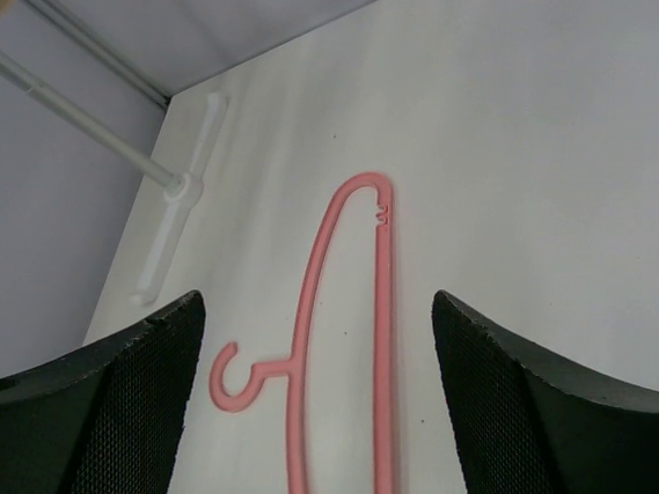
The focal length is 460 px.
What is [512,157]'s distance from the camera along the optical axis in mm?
418

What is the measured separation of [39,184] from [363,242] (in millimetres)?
591

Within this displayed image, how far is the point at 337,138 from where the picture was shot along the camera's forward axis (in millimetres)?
569

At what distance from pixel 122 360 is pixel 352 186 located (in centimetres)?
44.1

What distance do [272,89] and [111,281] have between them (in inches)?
15.85

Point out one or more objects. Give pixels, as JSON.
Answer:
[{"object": "pink hanger", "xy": [298, 358]}]

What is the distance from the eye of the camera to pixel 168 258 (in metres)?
0.657

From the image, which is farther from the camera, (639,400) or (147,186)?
(147,186)

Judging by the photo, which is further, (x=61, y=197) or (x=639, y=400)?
(x=61, y=197)

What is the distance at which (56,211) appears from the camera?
0.761m

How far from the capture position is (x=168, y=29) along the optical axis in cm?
79.6

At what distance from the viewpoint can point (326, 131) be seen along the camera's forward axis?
58.9 centimetres

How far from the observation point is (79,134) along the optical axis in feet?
2.648

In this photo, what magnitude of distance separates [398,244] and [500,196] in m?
0.105

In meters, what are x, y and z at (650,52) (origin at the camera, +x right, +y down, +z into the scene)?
(0.277, -0.168, 0.386)

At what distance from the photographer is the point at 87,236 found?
80.0 centimetres

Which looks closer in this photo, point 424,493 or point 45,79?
point 424,493

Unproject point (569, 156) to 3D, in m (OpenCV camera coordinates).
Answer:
(0.207, -0.078, 0.388)
